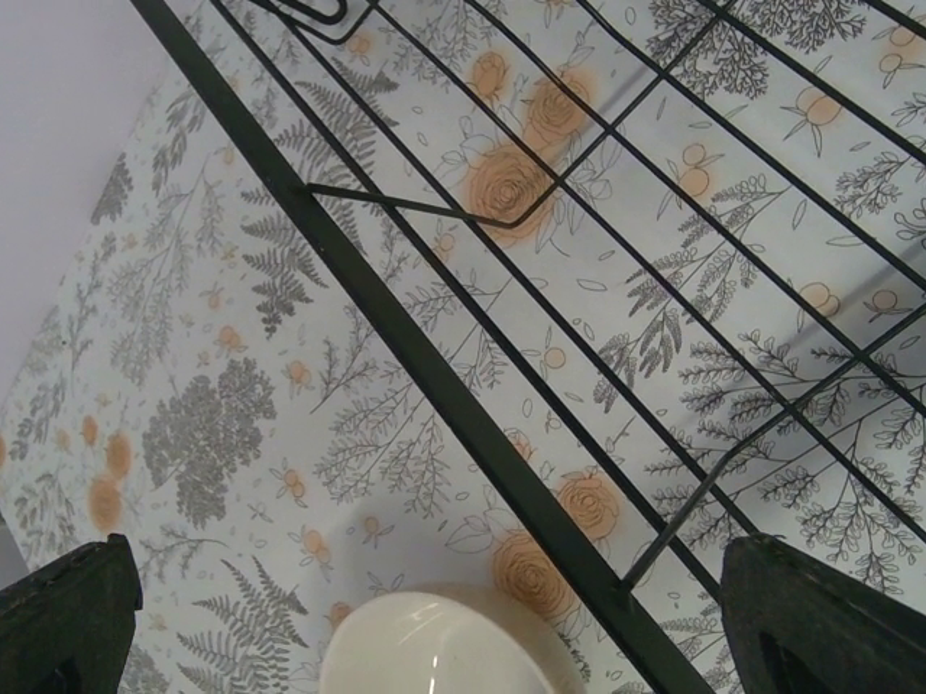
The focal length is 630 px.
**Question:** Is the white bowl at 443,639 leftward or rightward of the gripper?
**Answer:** right

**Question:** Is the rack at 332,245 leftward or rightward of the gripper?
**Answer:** left

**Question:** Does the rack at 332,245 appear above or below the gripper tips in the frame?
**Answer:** above

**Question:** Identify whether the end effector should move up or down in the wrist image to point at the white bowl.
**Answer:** down

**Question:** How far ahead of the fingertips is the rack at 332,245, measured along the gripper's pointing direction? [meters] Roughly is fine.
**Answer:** 0.05

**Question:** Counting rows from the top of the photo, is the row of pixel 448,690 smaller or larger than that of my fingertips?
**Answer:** larger

